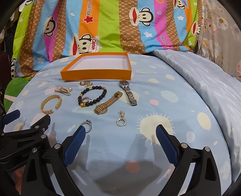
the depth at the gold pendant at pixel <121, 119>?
158 mm
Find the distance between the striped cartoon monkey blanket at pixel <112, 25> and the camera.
474 mm
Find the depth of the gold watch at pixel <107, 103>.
183 mm
